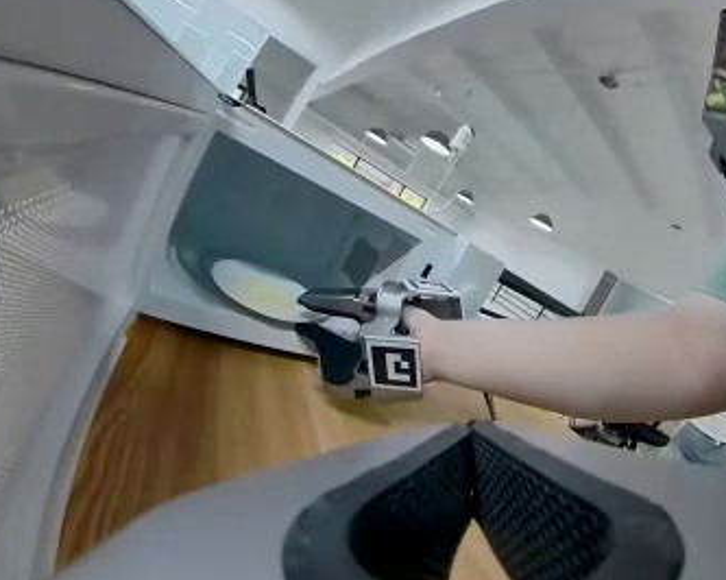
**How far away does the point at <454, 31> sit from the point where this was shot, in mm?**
1602

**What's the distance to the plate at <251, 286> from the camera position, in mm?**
453

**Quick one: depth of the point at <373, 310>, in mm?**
385

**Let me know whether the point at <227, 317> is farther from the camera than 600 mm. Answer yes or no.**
No

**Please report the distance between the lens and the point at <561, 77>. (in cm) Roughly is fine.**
312

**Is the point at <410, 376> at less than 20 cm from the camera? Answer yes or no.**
No

